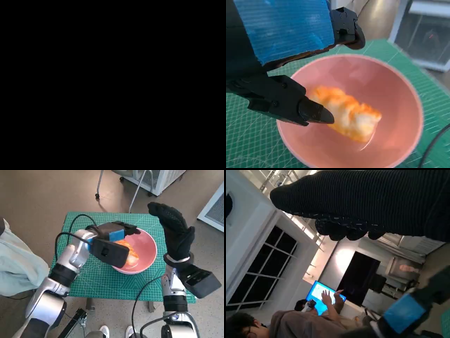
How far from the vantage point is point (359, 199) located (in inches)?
2.56

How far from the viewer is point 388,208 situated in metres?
0.063

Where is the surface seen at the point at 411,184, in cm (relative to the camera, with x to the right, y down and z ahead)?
(3.1, -2.9, 5.9)

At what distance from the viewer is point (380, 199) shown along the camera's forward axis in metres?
0.062

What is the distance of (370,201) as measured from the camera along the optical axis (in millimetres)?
64

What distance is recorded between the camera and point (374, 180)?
63 mm

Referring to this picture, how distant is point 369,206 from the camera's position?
0.064 metres

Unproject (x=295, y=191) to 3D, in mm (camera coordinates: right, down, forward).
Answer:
(-23, -35, 78)

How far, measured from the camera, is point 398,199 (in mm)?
61

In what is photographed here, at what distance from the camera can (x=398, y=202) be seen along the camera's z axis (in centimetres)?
6.1

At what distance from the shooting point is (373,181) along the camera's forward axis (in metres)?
0.063
